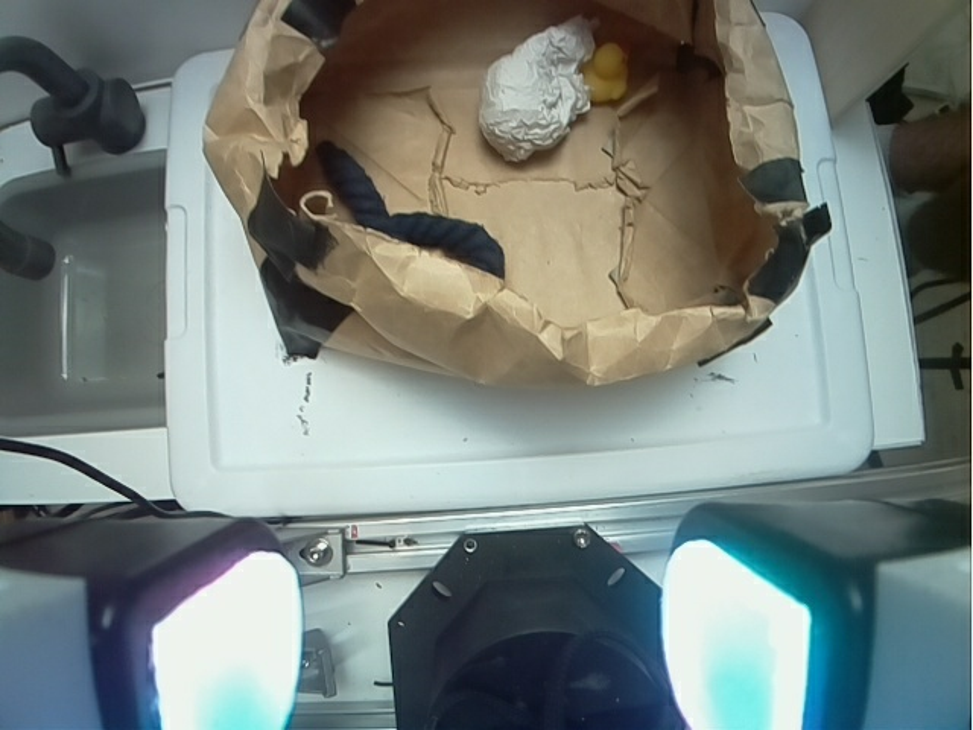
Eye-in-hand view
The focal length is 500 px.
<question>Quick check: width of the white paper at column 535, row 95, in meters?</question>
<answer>Somewhere near 0.050 meters.</answer>
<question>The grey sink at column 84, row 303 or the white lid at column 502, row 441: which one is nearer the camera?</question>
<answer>That's the white lid.</answer>
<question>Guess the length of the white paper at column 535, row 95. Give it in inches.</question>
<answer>3.0 inches end to end.</answer>
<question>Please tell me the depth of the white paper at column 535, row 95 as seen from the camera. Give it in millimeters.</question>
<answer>It's 264 millimeters away.</answer>
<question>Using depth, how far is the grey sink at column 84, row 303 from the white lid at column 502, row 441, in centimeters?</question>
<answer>Around 29.8 centimeters.</answer>
